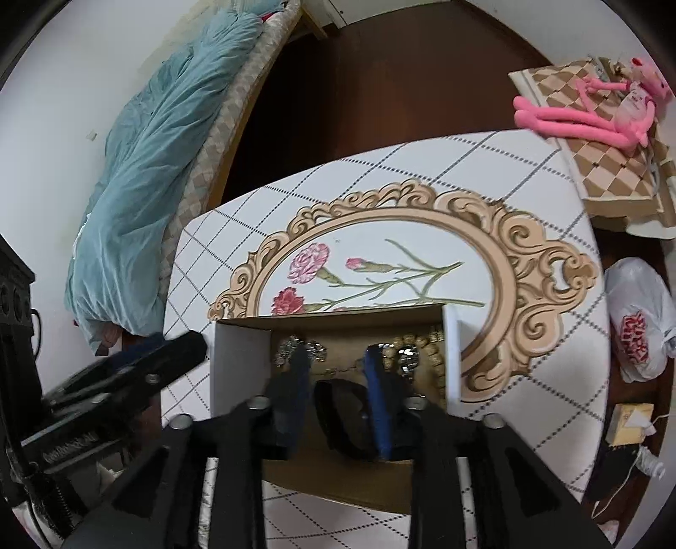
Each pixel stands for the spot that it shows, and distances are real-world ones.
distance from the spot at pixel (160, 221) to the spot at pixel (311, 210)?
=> About 33.7 cm
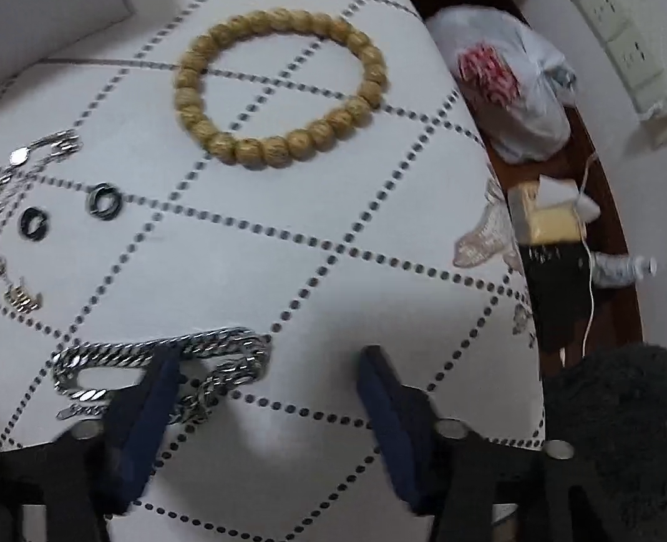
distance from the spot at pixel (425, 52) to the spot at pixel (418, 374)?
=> About 13.1 cm
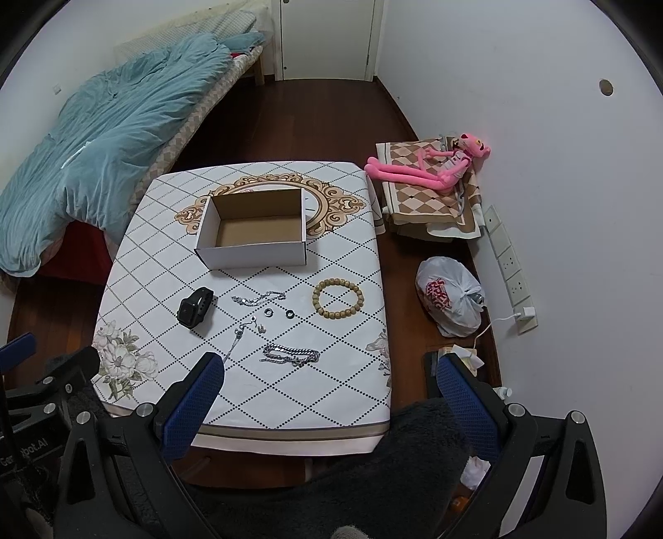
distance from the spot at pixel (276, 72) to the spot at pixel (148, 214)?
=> About 225.1 cm
